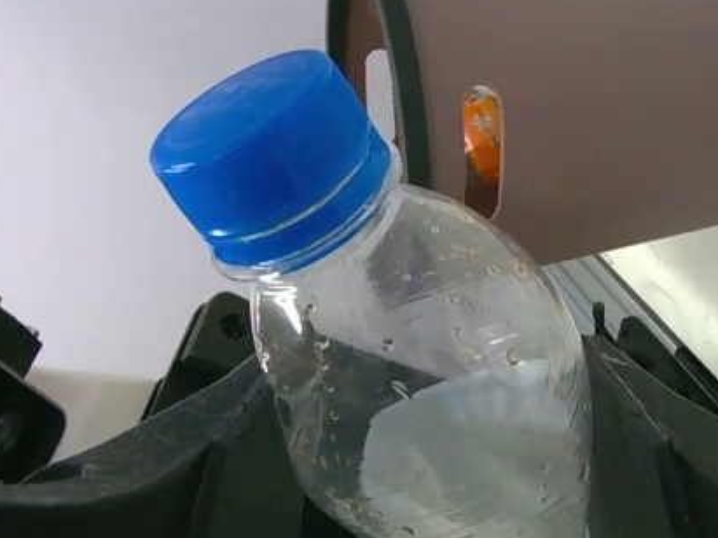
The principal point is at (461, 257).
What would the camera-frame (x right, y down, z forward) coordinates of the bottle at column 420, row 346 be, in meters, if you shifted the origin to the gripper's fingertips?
(-0.004, -0.004, -0.037)
